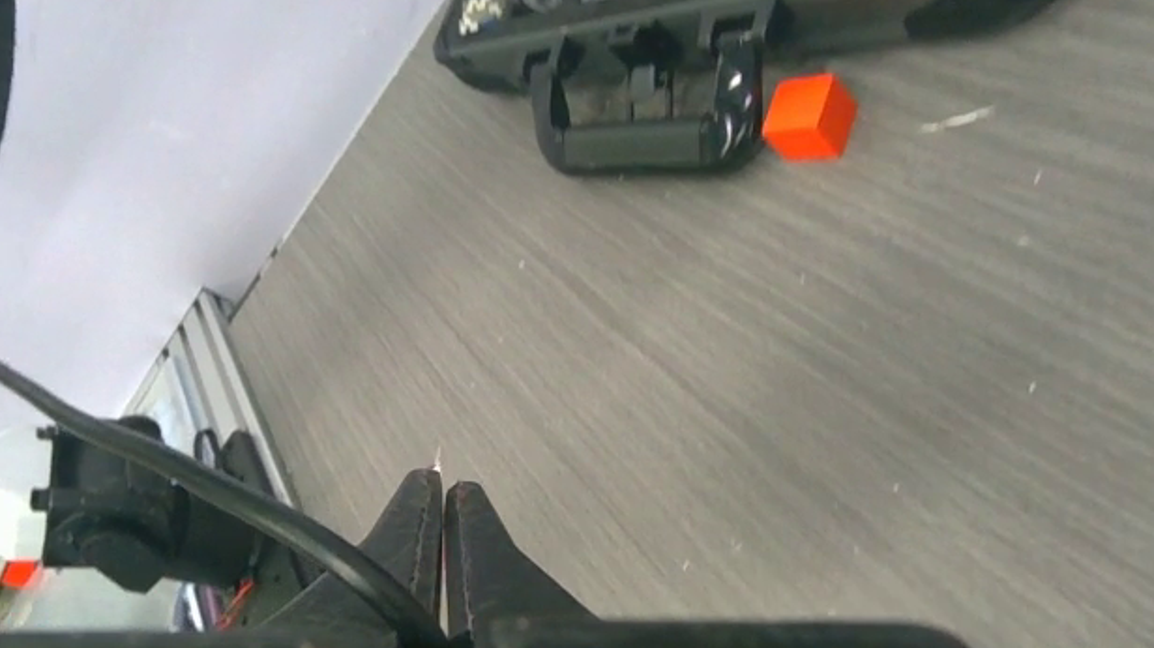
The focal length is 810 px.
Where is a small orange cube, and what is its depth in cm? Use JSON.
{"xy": [813, 107], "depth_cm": 32.9}
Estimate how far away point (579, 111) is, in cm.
46.1
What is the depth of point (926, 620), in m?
0.26
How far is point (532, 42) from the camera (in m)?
0.44
